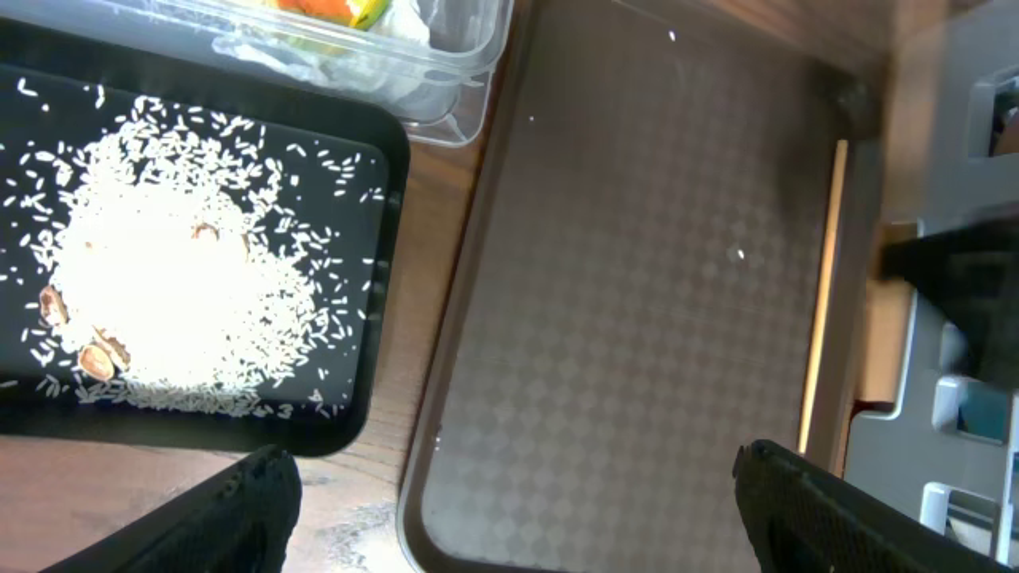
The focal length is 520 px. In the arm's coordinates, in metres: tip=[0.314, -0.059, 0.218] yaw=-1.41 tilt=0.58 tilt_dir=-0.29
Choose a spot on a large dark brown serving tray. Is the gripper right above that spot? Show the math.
Large dark brown serving tray: pixel (61, 62)
Going straight down, the gripper lands at: (407, 364)
Error right in the image: about -0.182 m
Error up in the image: about 0.158 m
Image right, in the arm's axes = (cos(yaw), sin(yaw)) = (cos(-1.41), sin(-1.41)) = (0.160, -0.987)
Image up, in the arm's axes = (-sin(yaw), cos(yaw)) = (0.987, 0.160)
Move = error right * image right + error up * image up = -0.182 * (0.160, -0.987) + 0.158 * (0.987, 0.160) = (0.127, 0.205) m
Goal = tip + move = (0.314, -0.059) + (0.127, 0.205) = (0.441, 0.146) m
Length of the move = sqrt(0.127^2 + 0.205^2) = 0.241 m
Lined up (within 0.02 m)? 0.241 >= 0.02, so no
